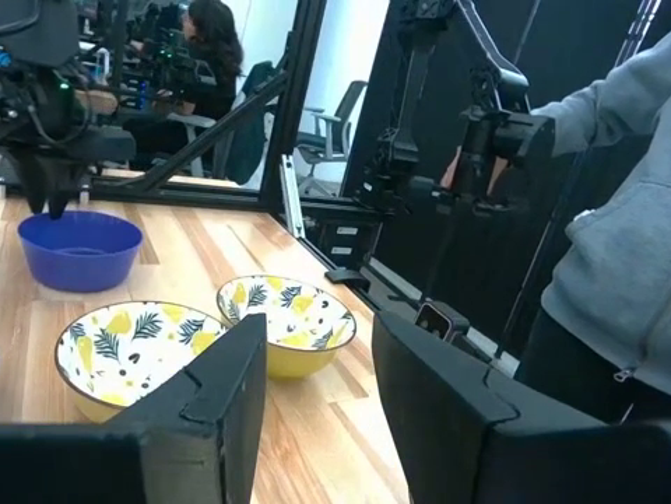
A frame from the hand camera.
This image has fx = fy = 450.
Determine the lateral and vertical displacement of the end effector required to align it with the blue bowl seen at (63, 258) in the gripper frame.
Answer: left by 8.5 inches and down by 3.5 inches
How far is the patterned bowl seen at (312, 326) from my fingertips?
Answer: 12.9 inches
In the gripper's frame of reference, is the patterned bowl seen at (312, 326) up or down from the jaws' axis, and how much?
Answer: down by 6.1 inches
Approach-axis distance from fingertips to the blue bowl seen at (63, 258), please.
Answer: 11.7 inches
